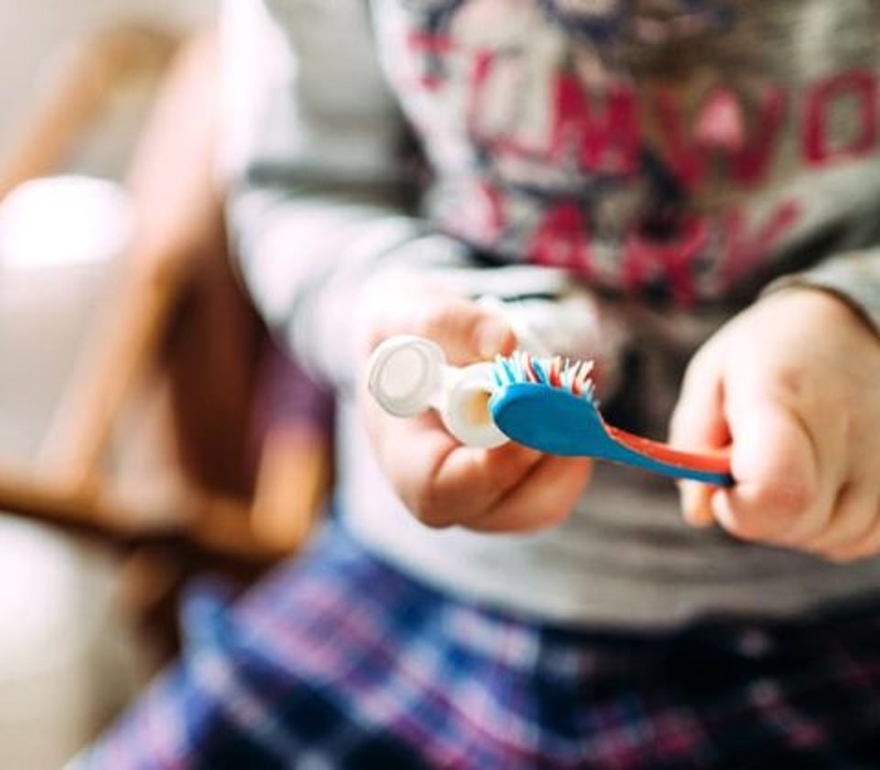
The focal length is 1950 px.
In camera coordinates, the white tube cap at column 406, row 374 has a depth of 19 in.
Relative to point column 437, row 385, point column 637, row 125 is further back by 4 in.
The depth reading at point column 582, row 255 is 24 in.
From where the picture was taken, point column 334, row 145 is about 27 in away.
